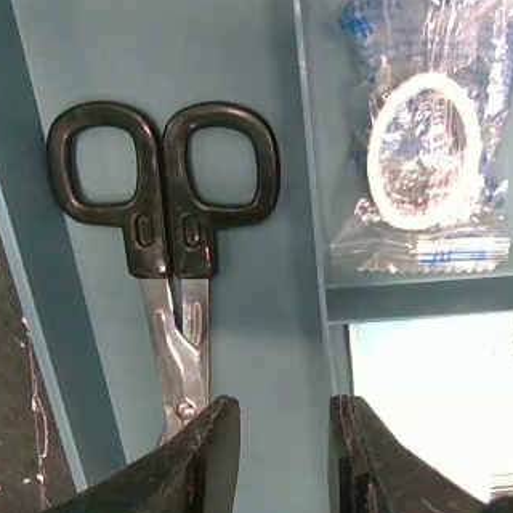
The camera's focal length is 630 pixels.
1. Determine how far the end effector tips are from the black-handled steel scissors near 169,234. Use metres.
0.062 metres
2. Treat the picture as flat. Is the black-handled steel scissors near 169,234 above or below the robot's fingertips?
Above
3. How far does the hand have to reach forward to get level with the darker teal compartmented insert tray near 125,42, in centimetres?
7.6 centimetres
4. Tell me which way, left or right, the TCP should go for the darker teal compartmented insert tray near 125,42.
Left
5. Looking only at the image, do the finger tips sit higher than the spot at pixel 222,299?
No
